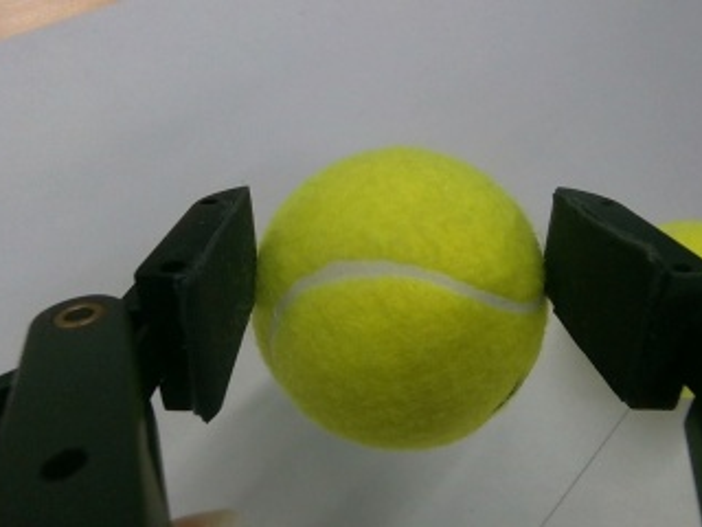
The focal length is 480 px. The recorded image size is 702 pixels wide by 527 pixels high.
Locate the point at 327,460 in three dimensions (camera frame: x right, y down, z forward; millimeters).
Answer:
(-8, 68, 165)

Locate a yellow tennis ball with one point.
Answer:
(400, 297)

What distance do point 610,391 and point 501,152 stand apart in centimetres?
12.4

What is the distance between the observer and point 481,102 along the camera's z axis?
25.4 cm

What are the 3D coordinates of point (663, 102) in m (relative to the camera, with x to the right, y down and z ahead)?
(0.192, -0.099, 0.282)

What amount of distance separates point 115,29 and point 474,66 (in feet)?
0.62

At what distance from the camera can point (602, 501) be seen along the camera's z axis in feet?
0.57

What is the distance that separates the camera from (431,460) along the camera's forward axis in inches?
6.69

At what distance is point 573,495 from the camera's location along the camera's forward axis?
0.17 m

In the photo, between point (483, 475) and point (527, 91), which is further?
point (527, 91)

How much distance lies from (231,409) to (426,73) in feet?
0.65

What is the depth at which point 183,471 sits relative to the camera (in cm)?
15.7

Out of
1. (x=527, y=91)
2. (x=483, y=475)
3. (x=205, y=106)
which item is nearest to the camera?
(x=483, y=475)

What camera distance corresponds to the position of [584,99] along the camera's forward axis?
270 millimetres

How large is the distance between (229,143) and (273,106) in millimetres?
31

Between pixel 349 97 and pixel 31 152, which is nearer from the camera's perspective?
pixel 31 152

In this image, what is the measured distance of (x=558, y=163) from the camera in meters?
0.24

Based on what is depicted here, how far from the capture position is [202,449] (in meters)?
0.16
